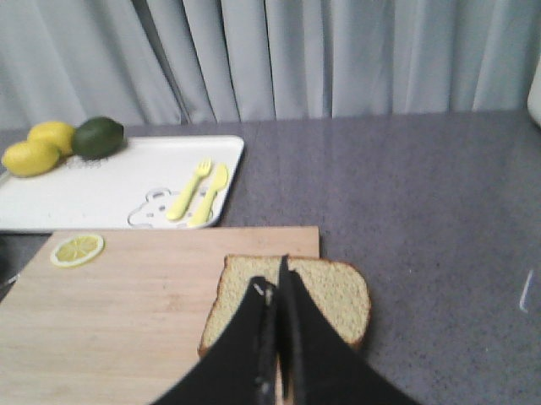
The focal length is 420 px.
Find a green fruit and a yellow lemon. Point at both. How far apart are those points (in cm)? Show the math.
Green fruit: pixel (98, 138), depth ≈ 68.3 cm
Yellow lemon: pixel (57, 132), depth ≈ 69.8 cm
Gap across the image ≈ 7.5 cm
Depth gap = 69.8 - 68.3 = 1.5 cm
Straight-line distance = sqrt(gap across the image^2 + depth gap^2) = sqrt(7.5^2 + 1.5^2) = 7.6 cm
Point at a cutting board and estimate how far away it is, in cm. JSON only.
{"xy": [104, 331], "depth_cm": 38.7}
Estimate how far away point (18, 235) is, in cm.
54.8
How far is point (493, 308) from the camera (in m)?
0.391
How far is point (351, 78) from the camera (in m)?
0.749
